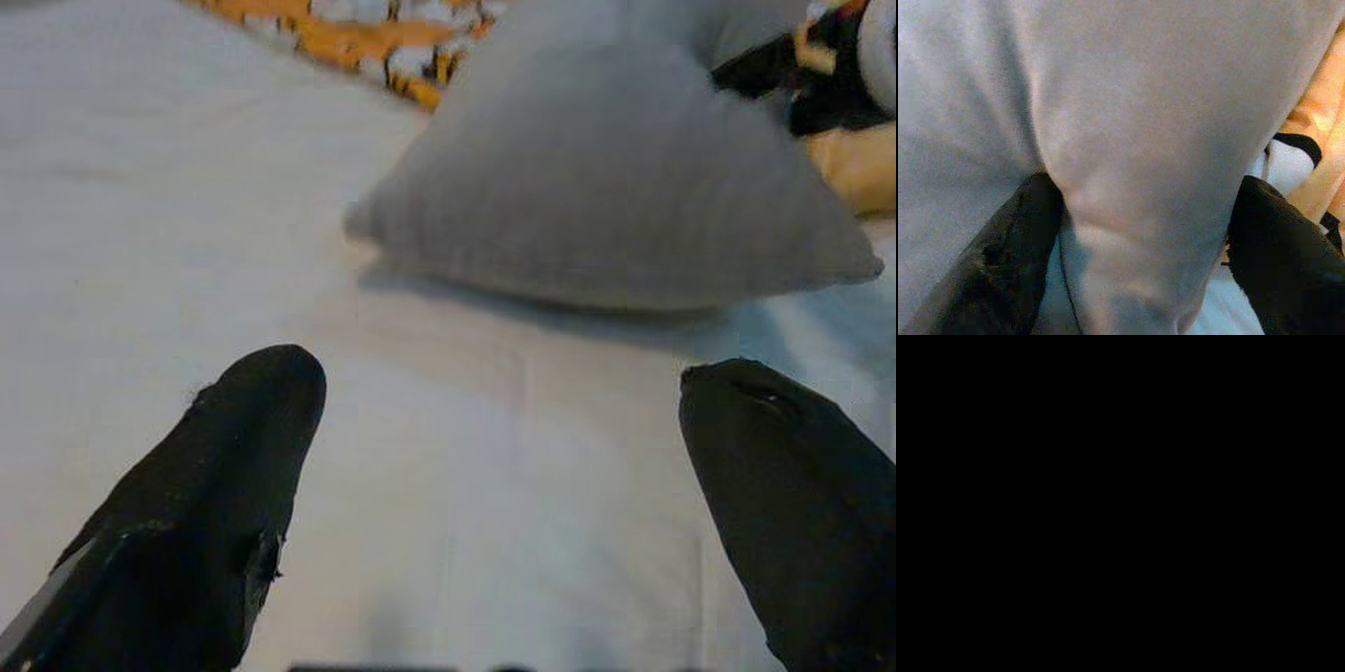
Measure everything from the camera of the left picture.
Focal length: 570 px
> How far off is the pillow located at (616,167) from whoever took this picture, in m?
0.276
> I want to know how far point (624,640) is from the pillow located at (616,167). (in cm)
21.4
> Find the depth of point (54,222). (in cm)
45.7
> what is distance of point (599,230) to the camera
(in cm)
28.8
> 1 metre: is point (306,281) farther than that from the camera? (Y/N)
N
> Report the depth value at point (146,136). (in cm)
55.2
